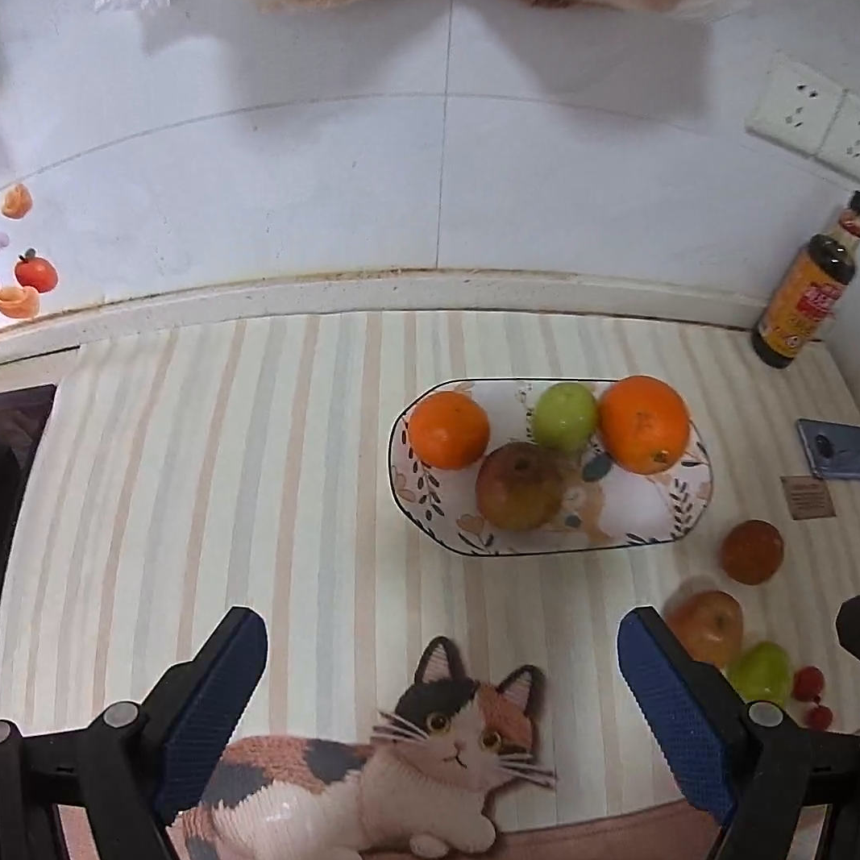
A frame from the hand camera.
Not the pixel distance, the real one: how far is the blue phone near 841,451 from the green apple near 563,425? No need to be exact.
Roughly 37 cm in a straight line.
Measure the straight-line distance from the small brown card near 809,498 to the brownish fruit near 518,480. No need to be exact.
The distance is about 34 cm.
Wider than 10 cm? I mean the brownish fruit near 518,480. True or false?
False
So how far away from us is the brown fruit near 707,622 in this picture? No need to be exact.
Somewhere near 30 cm.
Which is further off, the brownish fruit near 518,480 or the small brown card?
The small brown card is further away.
